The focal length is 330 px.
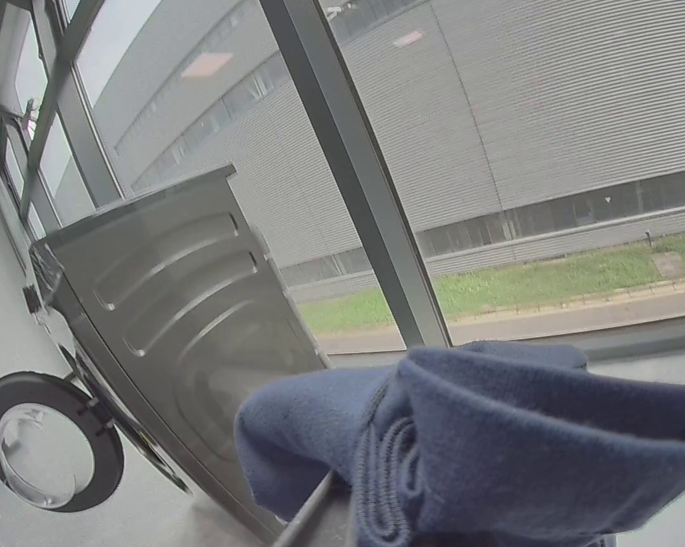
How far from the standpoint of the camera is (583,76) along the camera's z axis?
1.820ft

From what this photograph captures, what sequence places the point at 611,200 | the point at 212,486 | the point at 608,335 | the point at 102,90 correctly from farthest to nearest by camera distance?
the point at 102,90, the point at 608,335, the point at 611,200, the point at 212,486

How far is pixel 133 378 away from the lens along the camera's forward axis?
44.2 cm

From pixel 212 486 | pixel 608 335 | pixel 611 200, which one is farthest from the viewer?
pixel 608 335

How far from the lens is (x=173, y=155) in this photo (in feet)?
4.230

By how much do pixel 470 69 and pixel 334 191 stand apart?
513mm

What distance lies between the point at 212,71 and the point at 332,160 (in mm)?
630

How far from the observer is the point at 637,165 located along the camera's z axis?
0.575m

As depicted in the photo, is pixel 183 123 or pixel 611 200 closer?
pixel 611 200

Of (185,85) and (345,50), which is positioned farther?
(185,85)

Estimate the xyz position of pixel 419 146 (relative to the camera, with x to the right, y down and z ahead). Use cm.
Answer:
(20.0, -33.9, 82.6)

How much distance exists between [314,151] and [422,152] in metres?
0.327

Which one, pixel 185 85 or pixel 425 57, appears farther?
pixel 185 85

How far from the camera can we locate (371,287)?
1.099 metres

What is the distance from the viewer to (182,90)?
1.103m

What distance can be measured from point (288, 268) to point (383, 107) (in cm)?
67.6

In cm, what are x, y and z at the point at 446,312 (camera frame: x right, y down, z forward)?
(33.7, 12.7, 102.7)

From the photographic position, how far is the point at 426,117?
780 mm

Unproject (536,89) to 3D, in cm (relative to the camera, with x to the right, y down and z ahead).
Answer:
(44.0, -43.5, 62.2)

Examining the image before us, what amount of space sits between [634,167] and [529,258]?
1.204ft

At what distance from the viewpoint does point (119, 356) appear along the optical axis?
0.433 m

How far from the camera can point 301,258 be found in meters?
1.196

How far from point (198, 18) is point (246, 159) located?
21.32 inches
